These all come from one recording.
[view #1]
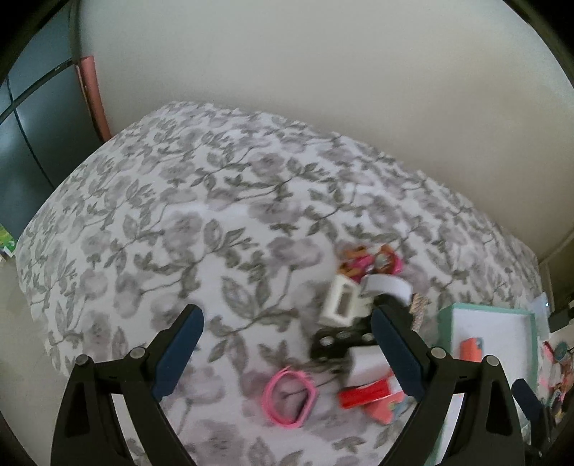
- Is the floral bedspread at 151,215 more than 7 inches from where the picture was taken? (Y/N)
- Y
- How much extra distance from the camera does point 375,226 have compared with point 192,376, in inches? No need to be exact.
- 5 inches
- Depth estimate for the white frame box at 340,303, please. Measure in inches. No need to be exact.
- 9 inches
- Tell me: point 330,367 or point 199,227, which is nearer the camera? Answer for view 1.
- point 330,367
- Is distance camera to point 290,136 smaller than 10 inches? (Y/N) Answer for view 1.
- N
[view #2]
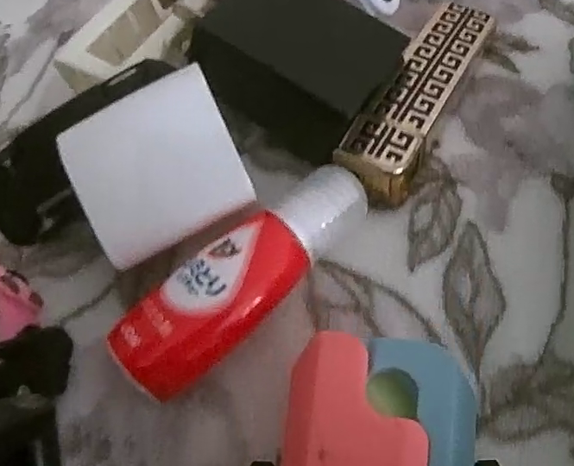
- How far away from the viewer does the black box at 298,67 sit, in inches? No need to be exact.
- 5 inches
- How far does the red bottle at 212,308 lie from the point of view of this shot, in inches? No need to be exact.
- 5 inches
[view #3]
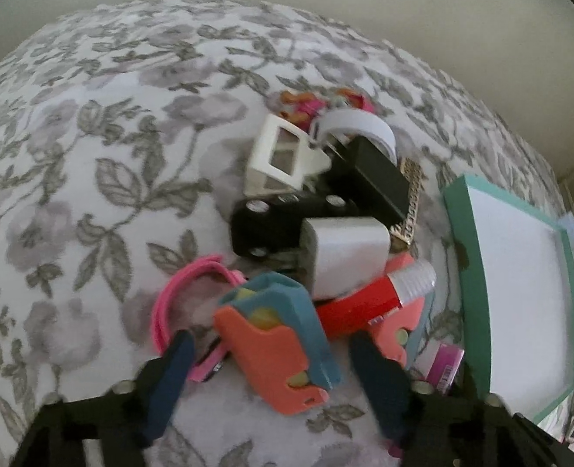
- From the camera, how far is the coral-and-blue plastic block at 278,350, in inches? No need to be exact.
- 4 inches
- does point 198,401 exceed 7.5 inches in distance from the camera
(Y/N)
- N
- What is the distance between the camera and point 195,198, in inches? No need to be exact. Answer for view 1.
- 12 inches
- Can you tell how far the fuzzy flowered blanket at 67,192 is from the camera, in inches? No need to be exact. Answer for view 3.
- 6 inches
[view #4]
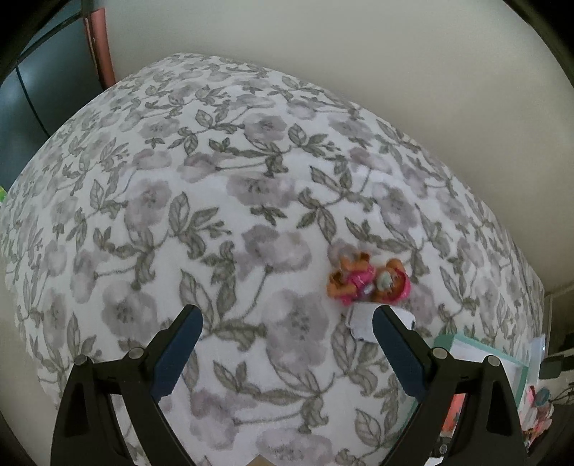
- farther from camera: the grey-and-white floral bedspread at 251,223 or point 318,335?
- the grey-and-white floral bedspread at 251,223
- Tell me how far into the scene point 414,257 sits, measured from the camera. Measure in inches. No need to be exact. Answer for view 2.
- 5 inches
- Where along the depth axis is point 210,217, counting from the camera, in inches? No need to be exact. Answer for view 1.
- 12 inches
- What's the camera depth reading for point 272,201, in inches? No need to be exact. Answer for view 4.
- 9 inches
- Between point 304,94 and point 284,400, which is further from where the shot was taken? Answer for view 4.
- point 304,94
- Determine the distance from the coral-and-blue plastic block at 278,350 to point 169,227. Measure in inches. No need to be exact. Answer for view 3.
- 4 inches
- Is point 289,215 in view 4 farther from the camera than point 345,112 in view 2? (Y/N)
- Y
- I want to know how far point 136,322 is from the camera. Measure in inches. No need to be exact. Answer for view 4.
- 7 inches
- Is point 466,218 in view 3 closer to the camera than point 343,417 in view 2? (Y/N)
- N
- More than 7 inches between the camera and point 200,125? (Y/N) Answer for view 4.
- Y
